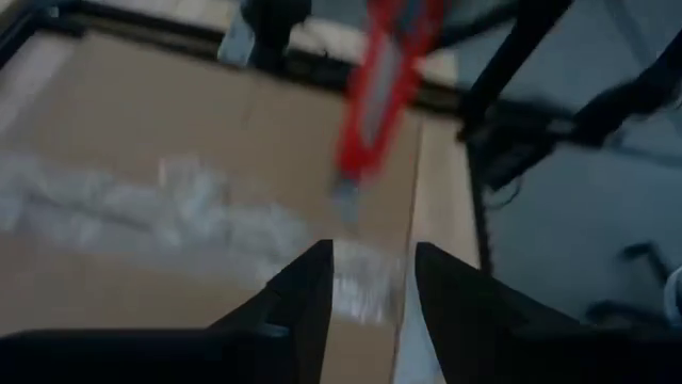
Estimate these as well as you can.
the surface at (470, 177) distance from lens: 57 cm
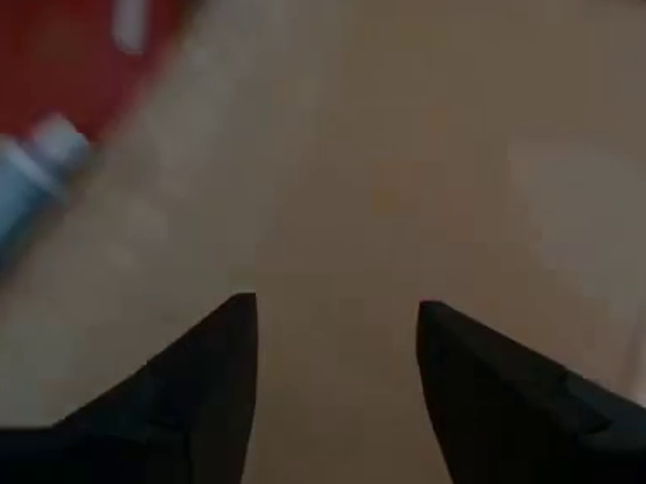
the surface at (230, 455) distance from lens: 8 cm
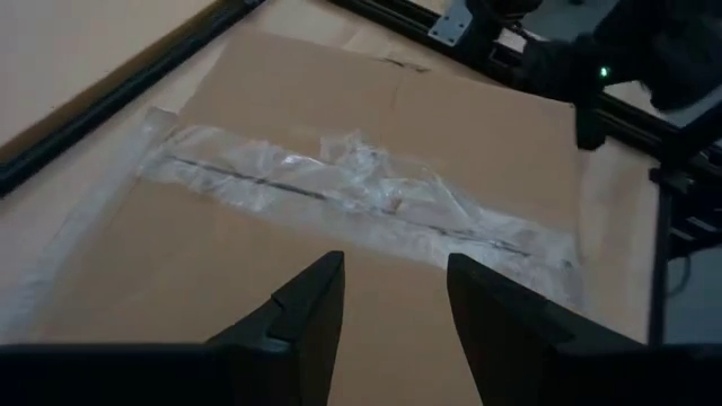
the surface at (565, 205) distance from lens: 28 cm
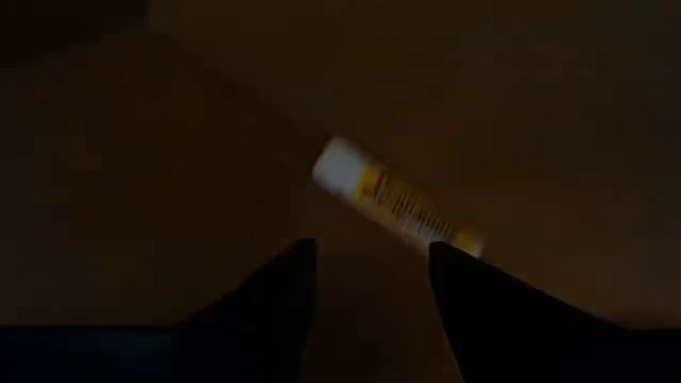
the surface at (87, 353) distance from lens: 4 cm
